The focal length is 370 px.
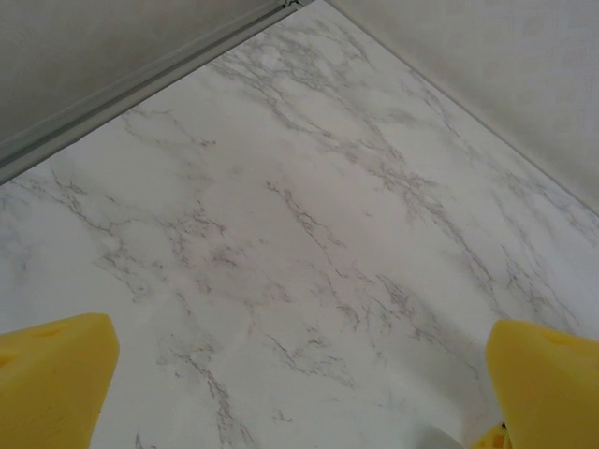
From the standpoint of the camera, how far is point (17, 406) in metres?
0.06

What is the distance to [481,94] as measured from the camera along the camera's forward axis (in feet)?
1.78

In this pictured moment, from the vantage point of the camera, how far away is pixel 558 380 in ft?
0.22

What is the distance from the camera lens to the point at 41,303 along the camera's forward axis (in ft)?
0.81

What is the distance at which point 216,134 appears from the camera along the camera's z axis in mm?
362

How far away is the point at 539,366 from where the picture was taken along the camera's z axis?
71mm

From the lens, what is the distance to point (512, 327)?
0.08m

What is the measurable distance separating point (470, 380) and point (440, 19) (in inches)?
18.43

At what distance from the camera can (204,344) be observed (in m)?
0.27

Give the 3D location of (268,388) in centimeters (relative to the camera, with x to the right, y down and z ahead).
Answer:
(-2.2, 12.3, 27.2)

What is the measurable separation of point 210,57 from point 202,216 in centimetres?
20.6

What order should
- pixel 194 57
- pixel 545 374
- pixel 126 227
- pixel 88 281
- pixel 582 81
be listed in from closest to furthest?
pixel 545 374, pixel 88 281, pixel 126 227, pixel 194 57, pixel 582 81

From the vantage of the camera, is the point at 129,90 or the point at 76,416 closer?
the point at 76,416

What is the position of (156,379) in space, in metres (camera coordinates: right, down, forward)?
(-0.097, 0.107, 0.250)

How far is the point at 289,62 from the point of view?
449 mm

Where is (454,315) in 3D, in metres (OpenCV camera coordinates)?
(0.156, 0.091, 0.361)

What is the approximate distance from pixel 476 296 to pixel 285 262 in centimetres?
21.2

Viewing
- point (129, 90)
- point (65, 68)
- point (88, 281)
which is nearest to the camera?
point (88, 281)

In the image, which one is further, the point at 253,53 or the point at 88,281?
the point at 253,53

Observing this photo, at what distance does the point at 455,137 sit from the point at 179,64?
14.32 inches

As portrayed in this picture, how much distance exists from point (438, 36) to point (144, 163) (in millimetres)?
451

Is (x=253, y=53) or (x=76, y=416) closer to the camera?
(x=76, y=416)

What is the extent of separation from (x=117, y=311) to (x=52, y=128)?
0.17 meters
